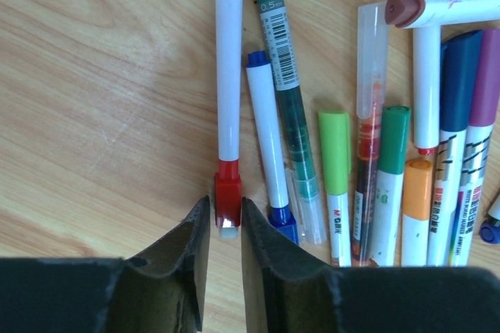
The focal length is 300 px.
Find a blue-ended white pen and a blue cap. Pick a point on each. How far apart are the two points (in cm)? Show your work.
Blue-ended white pen: pixel (259, 69), depth ≈ 11.7 cm
Blue cap: pixel (462, 48), depth ≈ 12.1 cm
Difference in the image plane ≈ 8.4 cm
Depth difference = 12.1 - 11.7 = 0.4 cm
Straight-line distance = √(difference in the image plane² + depth difference²) = √(8.4² + 0.4²) = 8.4 cm
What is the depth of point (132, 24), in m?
0.115
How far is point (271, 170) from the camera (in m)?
0.138
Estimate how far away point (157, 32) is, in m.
0.117
